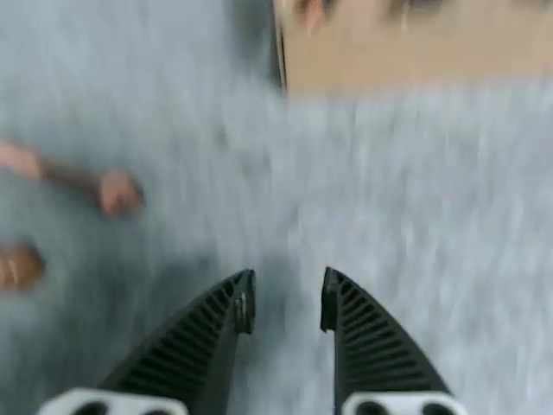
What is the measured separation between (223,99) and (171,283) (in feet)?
0.288

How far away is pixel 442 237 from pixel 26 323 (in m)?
0.165

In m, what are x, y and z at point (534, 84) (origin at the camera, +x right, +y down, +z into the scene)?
(0.115, -0.058, 0.182)

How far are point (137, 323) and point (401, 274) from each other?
0.102 metres

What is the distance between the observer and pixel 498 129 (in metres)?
0.173

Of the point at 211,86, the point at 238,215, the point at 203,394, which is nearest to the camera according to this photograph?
the point at 203,394

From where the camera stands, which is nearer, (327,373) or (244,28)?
(327,373)

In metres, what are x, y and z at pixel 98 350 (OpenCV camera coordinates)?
(-0.070, 0.053, 0.145)

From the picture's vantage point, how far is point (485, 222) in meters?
0.156

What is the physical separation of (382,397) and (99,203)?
13.2 cm

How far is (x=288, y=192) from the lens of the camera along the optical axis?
0.164m

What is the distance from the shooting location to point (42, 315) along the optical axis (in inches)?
5.91

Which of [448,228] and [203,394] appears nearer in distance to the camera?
[203,394]

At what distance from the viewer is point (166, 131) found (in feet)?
0.585

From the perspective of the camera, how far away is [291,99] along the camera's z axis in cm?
18.3

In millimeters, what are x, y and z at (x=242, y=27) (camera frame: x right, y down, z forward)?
(-23, -93, 202)

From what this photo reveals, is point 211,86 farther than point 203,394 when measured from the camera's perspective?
Yes

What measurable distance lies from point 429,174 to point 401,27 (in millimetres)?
59

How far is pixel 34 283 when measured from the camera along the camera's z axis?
0.500ft

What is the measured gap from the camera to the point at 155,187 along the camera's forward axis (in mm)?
168

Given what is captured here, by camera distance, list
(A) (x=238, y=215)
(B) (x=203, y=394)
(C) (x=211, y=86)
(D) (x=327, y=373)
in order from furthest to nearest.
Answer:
(C) (x=211, y=86), (A) (x=238, y=215), (D) (x=327, y=373), (B) (x=203, y=394)

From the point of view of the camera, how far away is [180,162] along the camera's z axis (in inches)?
6.77
